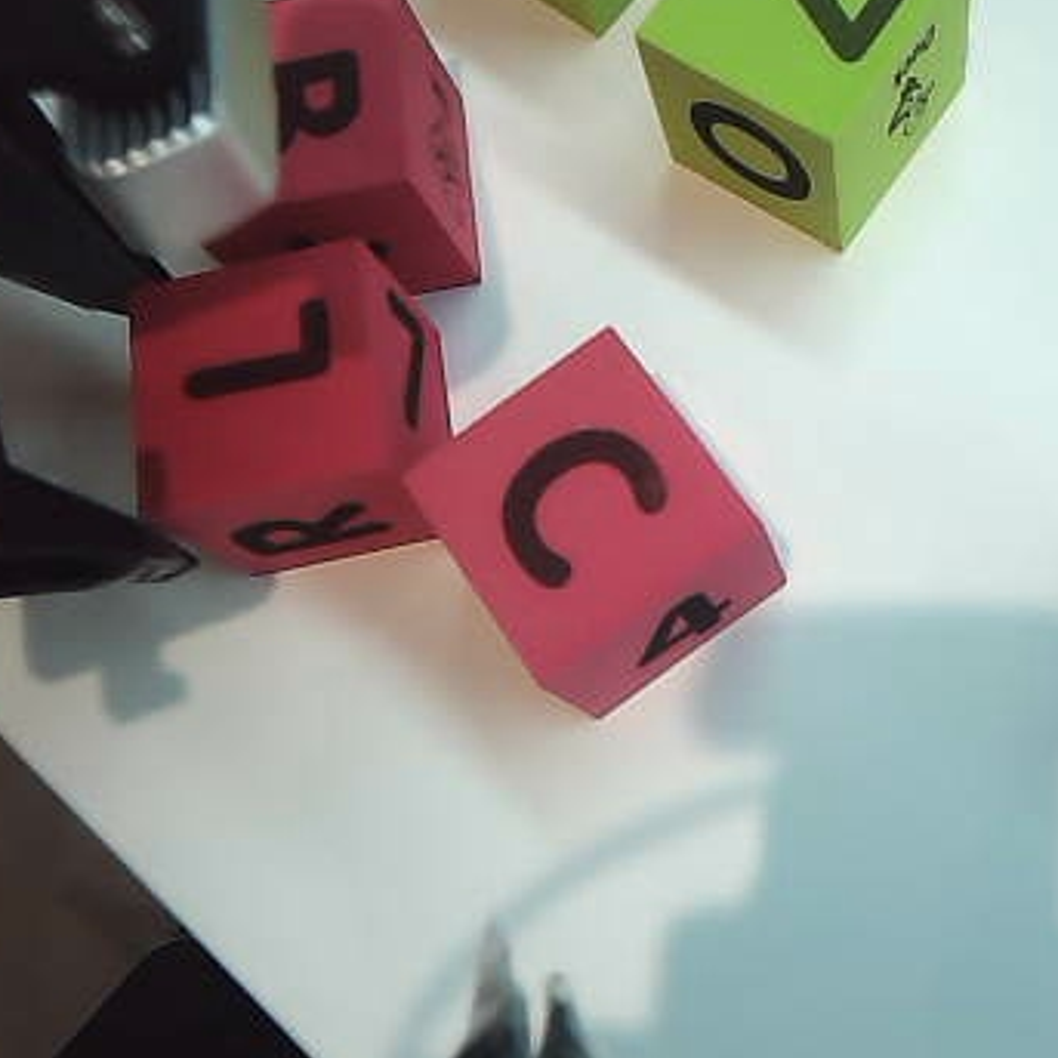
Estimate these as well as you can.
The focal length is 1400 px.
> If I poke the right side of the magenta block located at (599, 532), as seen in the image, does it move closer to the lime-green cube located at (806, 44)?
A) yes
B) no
B) no
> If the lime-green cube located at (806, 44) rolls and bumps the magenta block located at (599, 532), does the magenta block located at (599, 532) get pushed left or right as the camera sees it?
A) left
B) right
A) left
